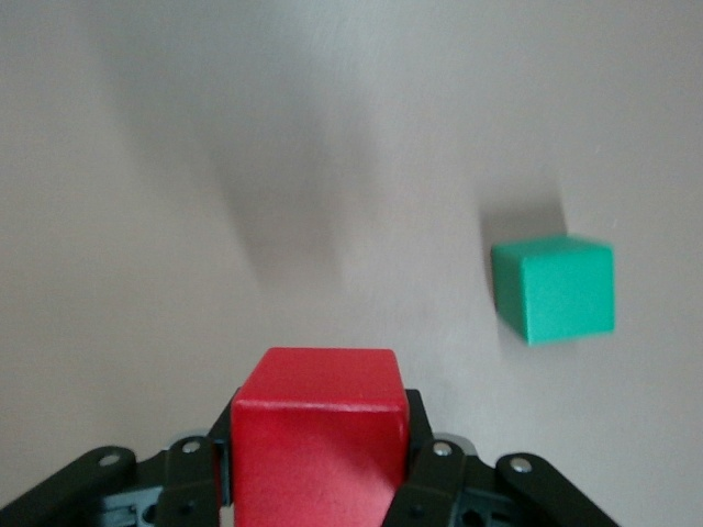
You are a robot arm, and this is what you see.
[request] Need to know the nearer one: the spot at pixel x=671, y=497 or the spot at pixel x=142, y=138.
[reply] the spot at pixel x=142, y=138
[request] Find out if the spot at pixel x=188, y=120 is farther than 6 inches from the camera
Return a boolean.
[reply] true
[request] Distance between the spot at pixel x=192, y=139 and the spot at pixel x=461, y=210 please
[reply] around 7 inches
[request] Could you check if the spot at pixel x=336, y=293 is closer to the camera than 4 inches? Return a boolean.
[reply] false
